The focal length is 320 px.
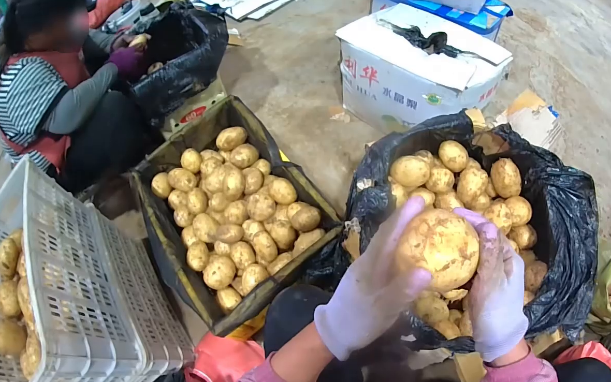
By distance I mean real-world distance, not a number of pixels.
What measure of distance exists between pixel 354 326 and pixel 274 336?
13.3cm

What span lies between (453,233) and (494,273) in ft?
0.183

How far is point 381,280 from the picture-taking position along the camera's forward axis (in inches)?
10.71

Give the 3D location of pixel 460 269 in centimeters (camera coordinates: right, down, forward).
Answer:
(13.7, 6.8, 25.3)

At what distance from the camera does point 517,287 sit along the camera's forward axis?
0.238 m

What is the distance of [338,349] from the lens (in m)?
0.272

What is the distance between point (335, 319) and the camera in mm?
281

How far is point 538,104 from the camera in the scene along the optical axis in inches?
22.96

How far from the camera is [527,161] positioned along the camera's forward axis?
22.80 inches

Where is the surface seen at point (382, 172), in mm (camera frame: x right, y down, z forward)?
(150, -38, 617)

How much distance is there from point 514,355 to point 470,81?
0.706 m

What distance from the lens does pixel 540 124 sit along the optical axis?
0.572 m

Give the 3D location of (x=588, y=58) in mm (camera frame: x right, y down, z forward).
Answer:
(1702, -1023, 1338)

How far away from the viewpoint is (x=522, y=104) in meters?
0.607

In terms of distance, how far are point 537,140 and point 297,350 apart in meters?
0.653

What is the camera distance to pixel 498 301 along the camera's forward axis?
0.769 feet
